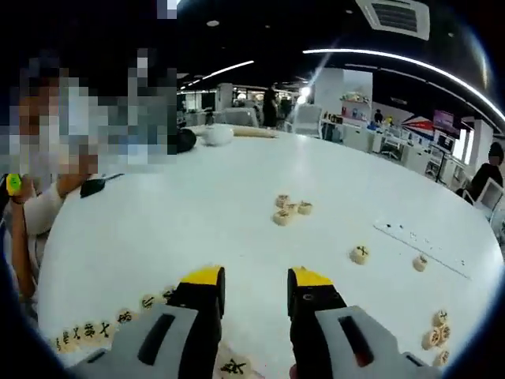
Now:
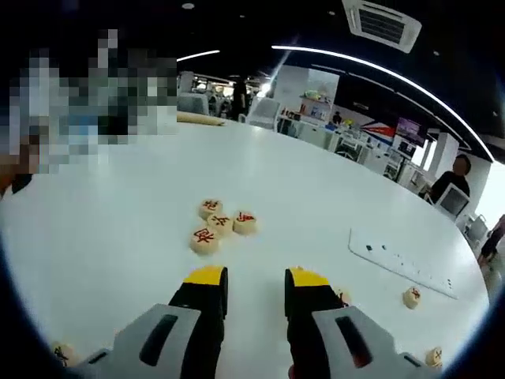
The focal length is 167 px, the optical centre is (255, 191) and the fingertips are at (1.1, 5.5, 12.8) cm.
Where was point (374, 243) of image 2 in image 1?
[394, 223]
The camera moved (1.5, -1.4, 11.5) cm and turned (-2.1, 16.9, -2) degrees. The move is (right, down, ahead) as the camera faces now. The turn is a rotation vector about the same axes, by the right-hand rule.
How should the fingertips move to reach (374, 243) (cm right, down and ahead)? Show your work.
Match in image 1: (394, 223)
Lens distortion: too large to triangulate
Estimated depth ≈ 18.5 cm
Right of the camera ≈ 17.0 cm
Down from the camera ≈ 7.4 cm
Offset = (right, down, depth) − fingertips = (17.0, 7.4, 18.5) − (1.1, 5.5, 12.8) = (15.9, 1.9, 5.7) cm
Between the fingers? no
